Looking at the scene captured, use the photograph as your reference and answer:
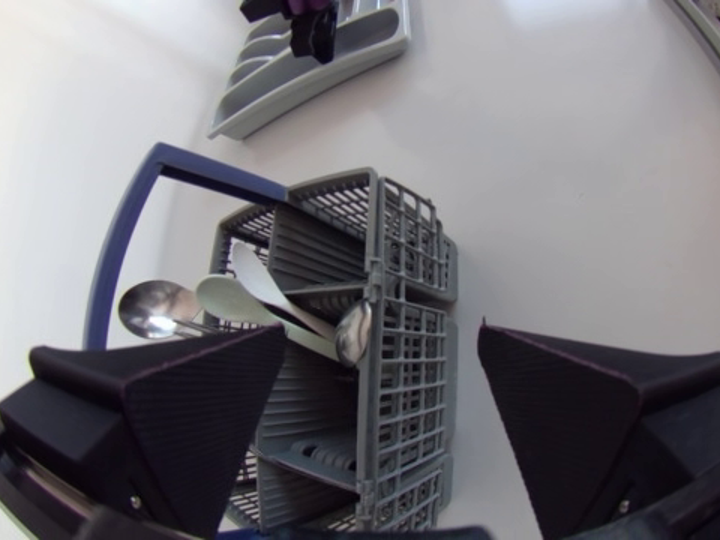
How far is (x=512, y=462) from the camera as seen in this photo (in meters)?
0.191

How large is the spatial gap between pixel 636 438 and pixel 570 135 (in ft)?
0.818

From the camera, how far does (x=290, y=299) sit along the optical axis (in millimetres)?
195

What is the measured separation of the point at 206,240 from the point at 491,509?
20.28 inches

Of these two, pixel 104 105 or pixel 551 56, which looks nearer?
pixel 551 56

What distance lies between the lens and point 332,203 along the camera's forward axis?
207 millimetres

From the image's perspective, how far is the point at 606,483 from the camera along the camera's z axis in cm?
4.0

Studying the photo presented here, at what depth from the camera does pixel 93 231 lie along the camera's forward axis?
1.676ft

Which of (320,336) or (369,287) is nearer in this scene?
(369,287)

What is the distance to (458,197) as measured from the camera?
26.2 centimetres

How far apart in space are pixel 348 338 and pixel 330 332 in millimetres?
55

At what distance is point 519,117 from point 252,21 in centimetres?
30.9

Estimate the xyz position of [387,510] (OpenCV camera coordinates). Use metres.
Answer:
(0.012, 0.121, 0.139)

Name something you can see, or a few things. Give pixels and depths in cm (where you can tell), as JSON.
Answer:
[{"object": "spoon", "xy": [155, 306], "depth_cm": 20.4}, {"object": "basket", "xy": [363, 239]}]

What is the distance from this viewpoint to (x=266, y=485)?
0.167 m

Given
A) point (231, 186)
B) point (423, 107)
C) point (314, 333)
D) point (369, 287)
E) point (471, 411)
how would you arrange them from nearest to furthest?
point (369, 287) < point (231, 186) < point (314, 333) < point (471, 411) < point (423, 107)

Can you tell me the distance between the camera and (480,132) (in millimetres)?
260

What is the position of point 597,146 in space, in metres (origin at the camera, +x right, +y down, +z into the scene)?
(0.178, -0.090, 0.197)
